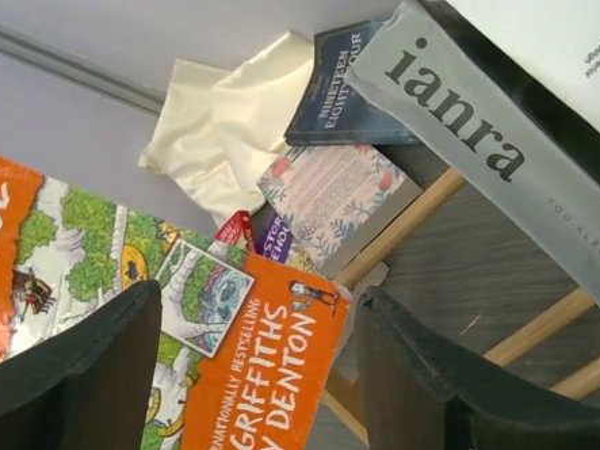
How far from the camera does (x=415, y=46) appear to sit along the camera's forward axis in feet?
0.78

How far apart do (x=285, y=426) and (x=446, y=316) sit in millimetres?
322

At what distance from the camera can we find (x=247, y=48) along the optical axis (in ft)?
2.54

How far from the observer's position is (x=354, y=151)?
640mm

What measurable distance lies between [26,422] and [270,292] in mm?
187

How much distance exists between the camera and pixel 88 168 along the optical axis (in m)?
0.84

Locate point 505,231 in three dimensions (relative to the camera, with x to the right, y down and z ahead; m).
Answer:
(0.173, 0.005, 0.506)

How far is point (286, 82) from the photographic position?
76.5cm

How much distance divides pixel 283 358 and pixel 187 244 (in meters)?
0.06

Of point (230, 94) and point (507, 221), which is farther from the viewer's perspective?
point (230, 94)

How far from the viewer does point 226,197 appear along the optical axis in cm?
83.4

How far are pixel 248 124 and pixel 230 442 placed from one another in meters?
0.61

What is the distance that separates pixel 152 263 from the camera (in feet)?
0.82

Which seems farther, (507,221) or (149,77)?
(149,77)

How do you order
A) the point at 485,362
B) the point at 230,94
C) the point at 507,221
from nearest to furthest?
the point at 485,362 < the point at 507,221 < the point at 230,94

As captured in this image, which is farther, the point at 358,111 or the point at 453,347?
the point at 358,111

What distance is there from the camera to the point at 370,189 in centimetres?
59.5

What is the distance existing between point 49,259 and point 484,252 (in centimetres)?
38.1

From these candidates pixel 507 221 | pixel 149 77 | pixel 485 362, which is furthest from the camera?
pixel 149 77

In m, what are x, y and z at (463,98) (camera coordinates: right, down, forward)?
(0.064, -0.050, 0.235)

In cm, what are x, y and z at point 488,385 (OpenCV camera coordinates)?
(2.6, 2.3, 8.4)

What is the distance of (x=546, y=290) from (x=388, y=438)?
396mm

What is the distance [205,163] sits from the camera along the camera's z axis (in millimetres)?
864
